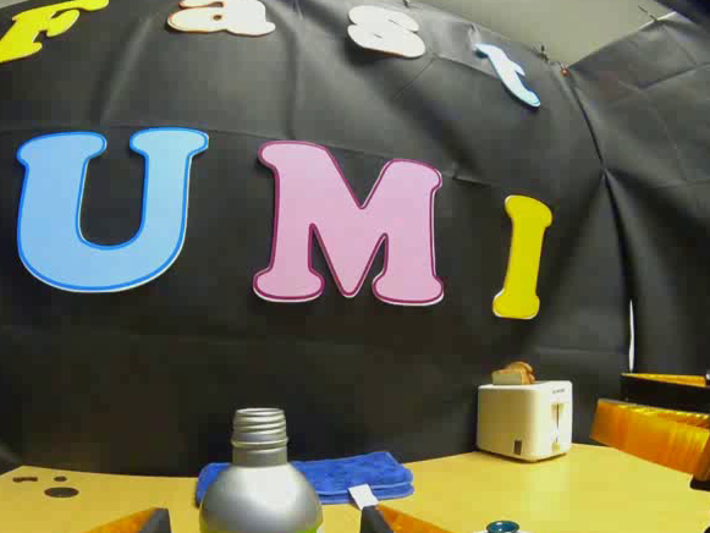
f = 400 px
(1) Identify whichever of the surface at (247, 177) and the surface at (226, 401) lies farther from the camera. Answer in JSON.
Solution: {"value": "surface at (247, 177)"}
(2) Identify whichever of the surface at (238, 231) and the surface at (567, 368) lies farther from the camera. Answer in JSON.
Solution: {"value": "surface at (567, 368)"}
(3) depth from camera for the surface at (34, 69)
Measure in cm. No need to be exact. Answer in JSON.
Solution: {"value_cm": 56}
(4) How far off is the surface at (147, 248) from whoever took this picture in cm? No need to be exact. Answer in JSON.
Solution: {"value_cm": 53}
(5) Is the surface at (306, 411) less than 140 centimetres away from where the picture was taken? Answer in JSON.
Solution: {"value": true}
